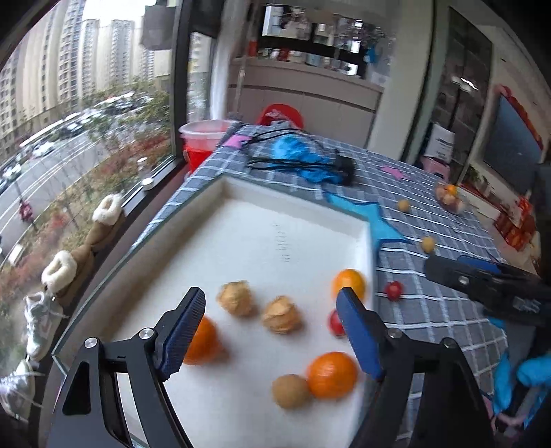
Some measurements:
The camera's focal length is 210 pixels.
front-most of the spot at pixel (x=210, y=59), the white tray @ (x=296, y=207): the white tray @ (x=296, y=207)
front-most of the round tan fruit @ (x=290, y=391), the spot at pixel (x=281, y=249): the round tan fruit @ (x=290, y=391)
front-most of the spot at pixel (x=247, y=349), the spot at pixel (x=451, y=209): the spot at pixel (x=247, y=349)
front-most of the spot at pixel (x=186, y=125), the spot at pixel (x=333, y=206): the spot at pixel (x=333, y=206)
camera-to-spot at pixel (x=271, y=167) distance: 384 millimeters
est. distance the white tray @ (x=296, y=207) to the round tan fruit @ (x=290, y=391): 213 millimeters
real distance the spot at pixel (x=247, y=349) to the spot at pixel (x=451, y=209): 567 millimeters
